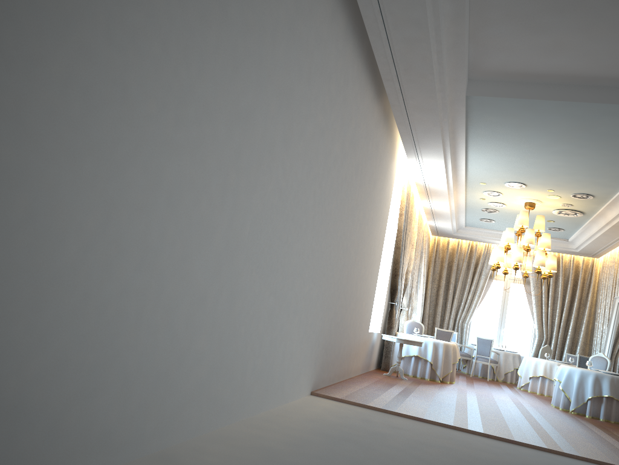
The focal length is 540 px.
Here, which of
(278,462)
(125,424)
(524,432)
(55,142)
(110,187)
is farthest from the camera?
(524,432)

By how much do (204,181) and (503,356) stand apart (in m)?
13.5

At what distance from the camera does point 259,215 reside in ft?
14.1

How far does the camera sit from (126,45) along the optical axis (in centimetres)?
251

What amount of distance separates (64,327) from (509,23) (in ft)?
18.8

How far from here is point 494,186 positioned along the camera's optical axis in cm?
1171

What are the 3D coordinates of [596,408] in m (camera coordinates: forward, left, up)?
(9.86, -5.28, -3.24)

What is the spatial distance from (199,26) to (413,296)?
12009 millimetres

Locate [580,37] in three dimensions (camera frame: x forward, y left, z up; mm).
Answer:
(6109, -3090, 2215)

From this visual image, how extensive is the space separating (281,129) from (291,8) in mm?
959

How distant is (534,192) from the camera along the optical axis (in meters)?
11.6

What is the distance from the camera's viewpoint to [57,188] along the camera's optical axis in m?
2.23

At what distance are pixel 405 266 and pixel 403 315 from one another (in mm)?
2235

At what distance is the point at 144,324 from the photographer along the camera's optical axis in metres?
2.97

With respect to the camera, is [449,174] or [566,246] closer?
[449,174]

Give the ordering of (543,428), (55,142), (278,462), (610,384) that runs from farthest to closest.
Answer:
(610,384)
(543,428)
(278,462)
(55,142)

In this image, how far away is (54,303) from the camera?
2.31 metres

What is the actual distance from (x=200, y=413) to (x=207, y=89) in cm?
221

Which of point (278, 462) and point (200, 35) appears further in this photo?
point (278, 462)

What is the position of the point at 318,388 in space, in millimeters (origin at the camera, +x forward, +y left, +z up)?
(6902, -113, -2004)

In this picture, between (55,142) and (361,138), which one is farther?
(361,138)

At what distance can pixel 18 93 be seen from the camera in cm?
199

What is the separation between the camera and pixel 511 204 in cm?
1294
